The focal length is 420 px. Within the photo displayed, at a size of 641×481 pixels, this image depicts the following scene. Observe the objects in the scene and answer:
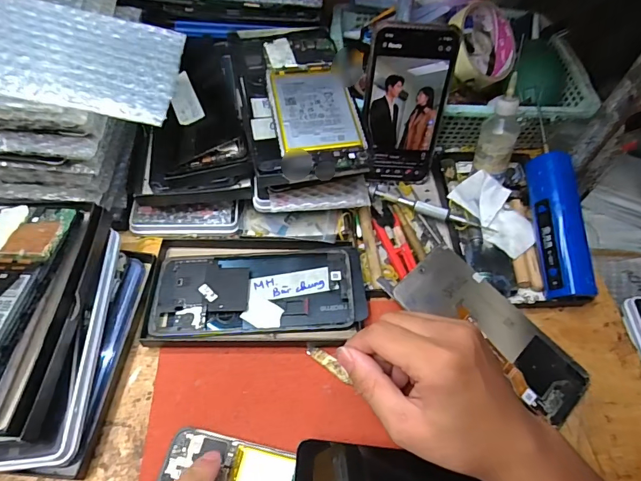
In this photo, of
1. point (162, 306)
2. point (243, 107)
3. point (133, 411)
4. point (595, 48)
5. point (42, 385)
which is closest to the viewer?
point (42, 385)

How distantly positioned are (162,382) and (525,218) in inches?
13.89

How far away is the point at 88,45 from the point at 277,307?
235 millimetres

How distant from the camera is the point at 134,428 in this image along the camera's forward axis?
30.6 centimetres

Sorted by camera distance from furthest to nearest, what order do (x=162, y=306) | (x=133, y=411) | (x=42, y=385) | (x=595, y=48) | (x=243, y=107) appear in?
(x=595, y=48) → (x=243, y=107) → (x=162, y=306) → (x=133, y=411) → (x=42, y=385)

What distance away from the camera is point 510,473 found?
248 mm

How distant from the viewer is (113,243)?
0.354m

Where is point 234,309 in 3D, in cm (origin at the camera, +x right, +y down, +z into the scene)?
(-7.0, 5.7, 34.6)

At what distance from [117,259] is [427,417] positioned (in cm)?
27.1

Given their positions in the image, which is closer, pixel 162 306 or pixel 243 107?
pixel 162 306

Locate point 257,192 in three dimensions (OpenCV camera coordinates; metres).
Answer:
(-0.057, -0.043, 0.380)

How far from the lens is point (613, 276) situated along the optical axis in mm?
470

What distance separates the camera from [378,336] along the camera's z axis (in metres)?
0.273

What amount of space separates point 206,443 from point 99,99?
24.2 cm

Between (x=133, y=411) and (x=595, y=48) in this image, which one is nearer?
(x=133, y=411)

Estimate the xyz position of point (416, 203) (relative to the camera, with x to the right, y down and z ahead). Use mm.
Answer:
(92, -35, 405)

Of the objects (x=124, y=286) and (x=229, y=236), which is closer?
(x=124, y=286)

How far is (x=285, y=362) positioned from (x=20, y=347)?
0.181 metres

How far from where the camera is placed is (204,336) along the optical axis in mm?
334

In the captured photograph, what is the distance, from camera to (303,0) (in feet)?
1.364

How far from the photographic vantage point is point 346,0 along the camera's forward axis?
0.486m

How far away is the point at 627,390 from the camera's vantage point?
34.2cm
